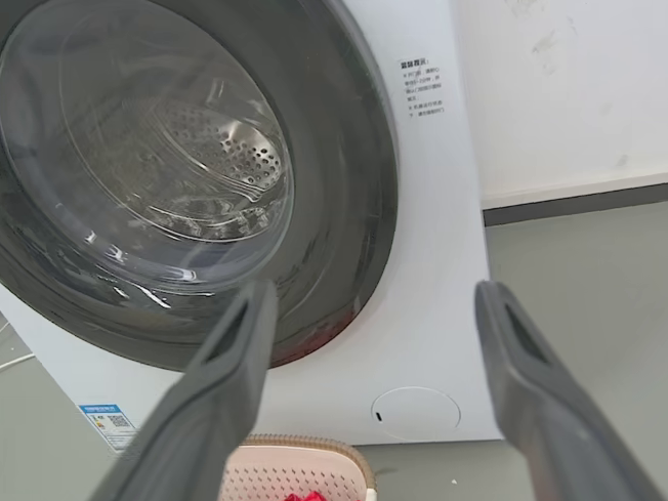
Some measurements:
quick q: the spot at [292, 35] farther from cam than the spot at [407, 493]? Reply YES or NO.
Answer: NO
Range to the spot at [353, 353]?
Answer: 59.4 centimetres
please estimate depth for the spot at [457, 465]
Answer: 66.2 centimetres
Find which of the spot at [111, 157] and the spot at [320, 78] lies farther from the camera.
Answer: The spot at [111, 157]
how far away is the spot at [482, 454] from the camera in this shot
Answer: 66.5 centimetres
